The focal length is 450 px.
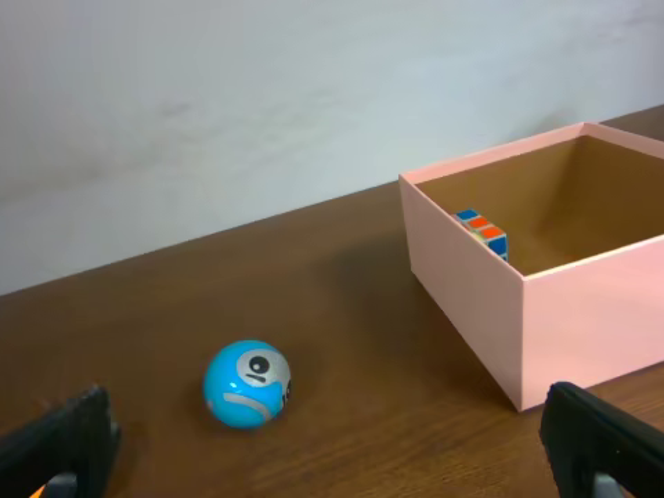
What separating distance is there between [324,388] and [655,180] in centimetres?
30.3

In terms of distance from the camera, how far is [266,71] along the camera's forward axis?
0.54 m

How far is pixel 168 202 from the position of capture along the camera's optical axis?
58.7 centimetres

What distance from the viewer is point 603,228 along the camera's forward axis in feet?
1.34

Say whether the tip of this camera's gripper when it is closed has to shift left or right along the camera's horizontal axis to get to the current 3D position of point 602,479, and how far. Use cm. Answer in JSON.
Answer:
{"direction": "right", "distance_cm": 4.9}

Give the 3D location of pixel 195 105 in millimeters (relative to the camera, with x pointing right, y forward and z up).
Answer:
(-165, 543, 173)

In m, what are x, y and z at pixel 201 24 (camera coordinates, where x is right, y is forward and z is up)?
(-0.148, 0.506, 0.254)

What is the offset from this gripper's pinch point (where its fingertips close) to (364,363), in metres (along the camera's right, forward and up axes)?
(0.026, 0.254, -0.055)

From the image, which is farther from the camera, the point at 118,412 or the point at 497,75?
the point at 497,75

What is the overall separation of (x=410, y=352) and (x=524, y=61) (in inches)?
18.62

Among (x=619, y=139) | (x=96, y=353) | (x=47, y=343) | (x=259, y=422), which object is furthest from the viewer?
(x=47, y=343)

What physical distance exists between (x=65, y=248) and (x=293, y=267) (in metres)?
0.32

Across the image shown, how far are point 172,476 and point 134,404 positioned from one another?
9.0 cm

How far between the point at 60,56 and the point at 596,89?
0.71m

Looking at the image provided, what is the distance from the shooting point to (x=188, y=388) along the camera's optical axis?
14.38 inches

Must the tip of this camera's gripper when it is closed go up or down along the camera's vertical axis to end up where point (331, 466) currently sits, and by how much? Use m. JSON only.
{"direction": "down", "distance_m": 0.101}

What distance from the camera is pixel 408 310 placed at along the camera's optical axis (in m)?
0.39

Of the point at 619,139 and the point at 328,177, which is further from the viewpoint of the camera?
the point at 328,177

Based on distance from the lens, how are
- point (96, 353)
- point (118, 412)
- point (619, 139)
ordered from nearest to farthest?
point (118, 412)
point (619, 139)
point (96, 353)

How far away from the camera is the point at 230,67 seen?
0.53m

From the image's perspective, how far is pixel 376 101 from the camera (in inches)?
23.26

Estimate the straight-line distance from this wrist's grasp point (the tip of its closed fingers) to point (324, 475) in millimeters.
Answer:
207

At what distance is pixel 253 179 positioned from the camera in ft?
1.96

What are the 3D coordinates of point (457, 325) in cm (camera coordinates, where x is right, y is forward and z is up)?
(9.9, 35.6, -6.1)

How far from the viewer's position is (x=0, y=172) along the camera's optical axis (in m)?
0.53

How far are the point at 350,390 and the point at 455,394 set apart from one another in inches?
2.94

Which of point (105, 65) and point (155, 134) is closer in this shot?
point (105, 65)
